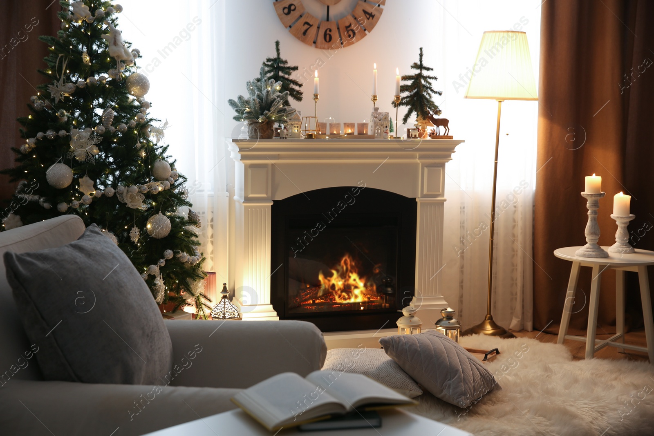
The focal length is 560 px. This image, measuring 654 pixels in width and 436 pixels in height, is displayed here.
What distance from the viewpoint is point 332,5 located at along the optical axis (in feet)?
10.7

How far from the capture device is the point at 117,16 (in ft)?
8.17

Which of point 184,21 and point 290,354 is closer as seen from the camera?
point 290,354

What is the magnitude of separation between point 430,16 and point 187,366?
8.59 feet

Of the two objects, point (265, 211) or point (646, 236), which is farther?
point (646, 236)

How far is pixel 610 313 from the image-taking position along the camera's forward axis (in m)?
3.54

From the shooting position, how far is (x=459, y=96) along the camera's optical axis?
11.2ft

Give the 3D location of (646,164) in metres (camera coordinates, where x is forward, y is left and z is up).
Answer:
(3.41, -1.93, 0.33)

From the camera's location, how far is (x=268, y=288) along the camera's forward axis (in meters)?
2.93

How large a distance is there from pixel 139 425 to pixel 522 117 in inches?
121

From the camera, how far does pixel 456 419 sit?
1.99 meters

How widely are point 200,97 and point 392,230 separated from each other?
128 cm

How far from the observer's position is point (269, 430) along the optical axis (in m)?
0.86

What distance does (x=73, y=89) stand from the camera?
229 cm

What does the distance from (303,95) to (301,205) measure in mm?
695

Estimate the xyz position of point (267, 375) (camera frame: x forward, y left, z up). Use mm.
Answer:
(1528, 160, -426)

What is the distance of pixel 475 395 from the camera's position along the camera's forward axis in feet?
6.89

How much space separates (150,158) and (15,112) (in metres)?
0.85

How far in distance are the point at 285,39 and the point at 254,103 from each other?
629mm

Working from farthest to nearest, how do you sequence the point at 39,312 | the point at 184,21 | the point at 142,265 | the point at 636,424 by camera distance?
the point at 184,21 > the point at 142,265 > the point at 636,424 > the point at 39,312

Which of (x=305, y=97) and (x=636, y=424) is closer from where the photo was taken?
(x=636, y=424)

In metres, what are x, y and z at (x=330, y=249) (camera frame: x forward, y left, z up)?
(3.09, -0.02, -0.17)

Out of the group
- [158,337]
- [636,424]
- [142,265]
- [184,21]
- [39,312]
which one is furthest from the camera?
[184,21]
